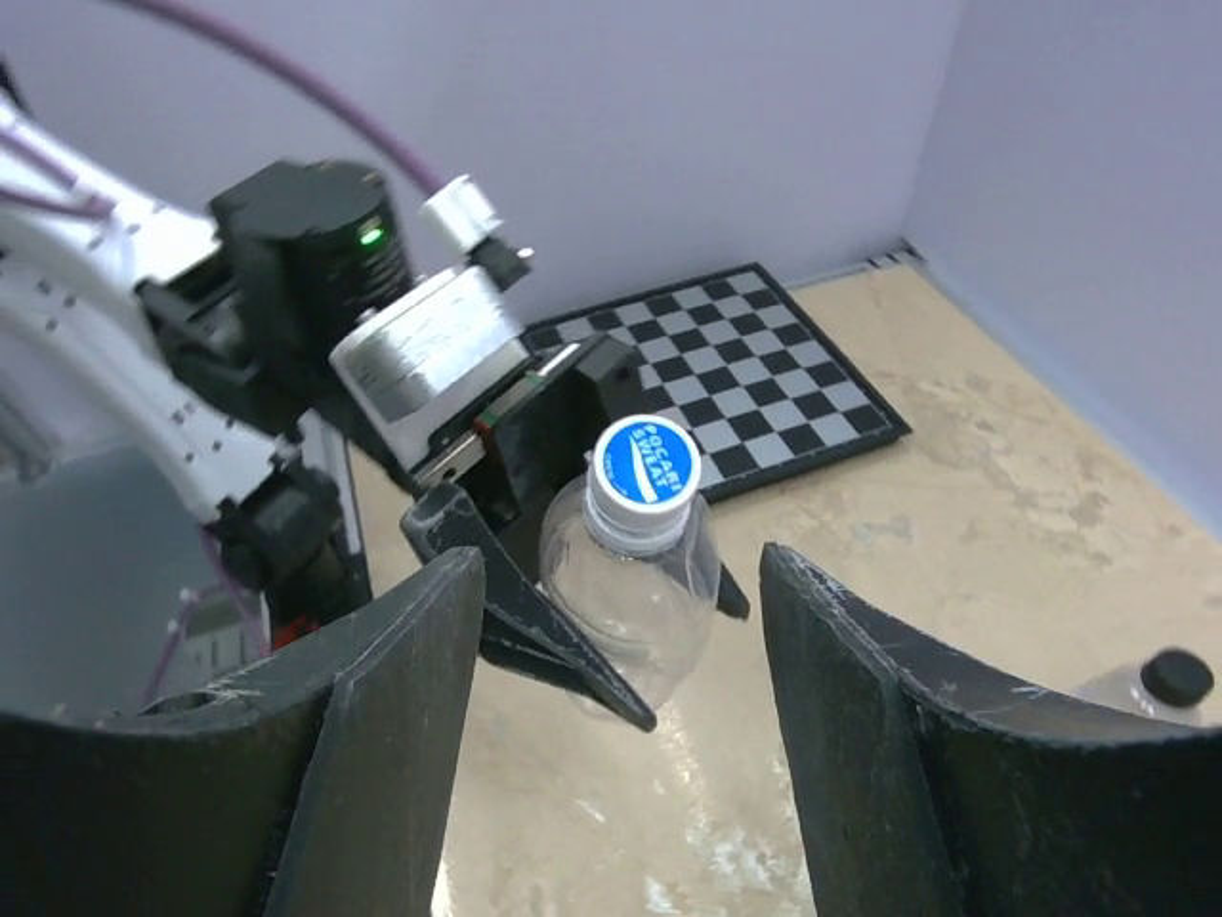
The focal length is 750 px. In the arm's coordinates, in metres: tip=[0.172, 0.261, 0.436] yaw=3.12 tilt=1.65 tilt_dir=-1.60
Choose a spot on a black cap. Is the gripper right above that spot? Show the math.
Black cap: pixel (1177, 677)
Where the gripper would land: below the image
Gap right in the image ≈ 0.288 m
Gap up in the image ≈ 0.110 m
Image right, in the arm's axes = (cos(yaw), sin(yaw)) = (cos(3.12), sin(3.12)) = (-1.000, 0.022)
Image up, in the arm's axes = (-sin(yaw), cos(yaw)) = (-0.022, -1.000)
Move = gap right × image right + gap up × image up = 0.288 × (-1.000, 0.022) + 0.110 × (-0.022, -1.000) = (-0.290, -0.104) m
Target = tip + move = (0.172, 0.261) + (-0.290, -0.104) = (-0.118, 0.157) m
Distance to move = √((-0.290)² + (-0.104)²) = 0.308 m
Lined up (within 0.02 m)? 0.308 ≥ 0.02, so no
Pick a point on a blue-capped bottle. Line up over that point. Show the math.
Blue-capped bottle: pixel (631, 562)
Where the gripper would land: below the image
Gap right in the image ≈ -0.001 m
Gap up in the image ≈ 0.054 m
Image right, in the arm's axes = (cos(yaw), sin(yaw)) = (cos(3.12), sin(3.12)) = (-1.000, 0.022)
Image up, in the arm's axes = (-sin(yaw), cos(yaw)) = (-0.022, -1.000)
Move = gap right × image right + gap up × image up = -0.001 × (-1.000, 0.022) + 0.054 × (-0.022, -1.000) = (0.000, -0.054) m
Target = tip + move = (0.172, 0.261) + (0.000, -0.054) = (0.172, 0.207) m
Distance to move = √(0.000² + (-0.054)²) = 0.054 m
Lined up before moving (within 0.02 m)? 0.054 ≥ 0.02, so no
